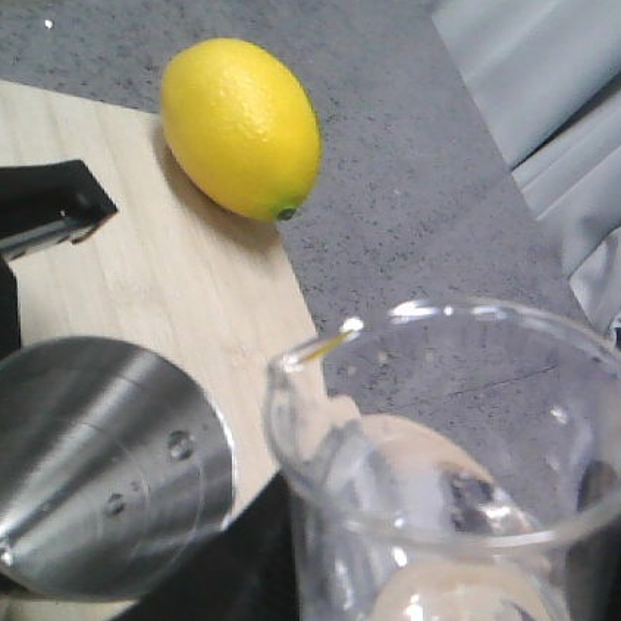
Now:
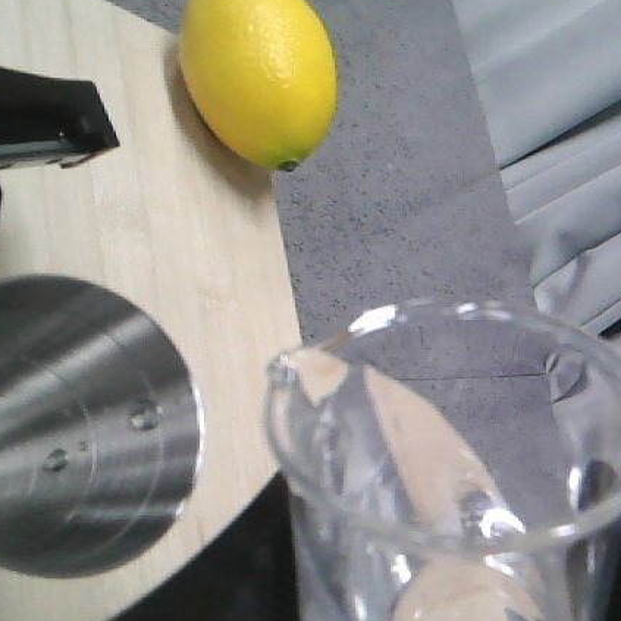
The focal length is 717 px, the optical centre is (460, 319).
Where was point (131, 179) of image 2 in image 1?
[140, 259]
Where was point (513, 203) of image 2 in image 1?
[530, 200]
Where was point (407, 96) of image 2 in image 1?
[403, 120]
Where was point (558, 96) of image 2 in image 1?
[553, 85]
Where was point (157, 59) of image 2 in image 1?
[146, 142]
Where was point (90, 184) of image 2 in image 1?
[100, 271]
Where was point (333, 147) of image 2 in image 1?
[337, 186]
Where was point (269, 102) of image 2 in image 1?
[253, 157]
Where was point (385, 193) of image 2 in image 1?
[397, 218]
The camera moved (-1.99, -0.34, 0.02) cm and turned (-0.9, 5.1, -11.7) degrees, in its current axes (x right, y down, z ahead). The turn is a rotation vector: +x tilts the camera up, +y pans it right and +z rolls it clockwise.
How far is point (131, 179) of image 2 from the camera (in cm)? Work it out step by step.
Same point in image 1: (140, 259)
Lens distortion: small
Without the rotation = (140, 259) rotated by (0.9, -5.1, 11.7) degrees = (81, 171)
Parallax in x = 81 - 131 = -50 px
Pixels from centre = 81 - 460 = -379 px
Depth = (focal length × move right - pixels from centre × move ahead) / parallax = (717 × (-1.99) - (-379) × 0.02) / (-50) = (-1426.83 - (-7.58)) / (-50) = -1419.25 / (-50) = 28.4 cm
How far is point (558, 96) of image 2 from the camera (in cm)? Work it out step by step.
Same point in image 1: (553, 85)
Lens distortion: small
Without the rotation = (553, 85) rotated by (0.9, -5.1, 11.7) degrees = (536, 92)
Parallax in x = 536 - 558 = -22 px
Pixels from centre = 536 - 460 = 76 px
Depth = (focal length × move right - pixels from centre × move ahead) / parallax = (717 × (-1.99) - 76 × 0.02) / (-22) = (-1426.83 - 1.52) / (-22) = -1428.35 / (-22) = 64.9 cm
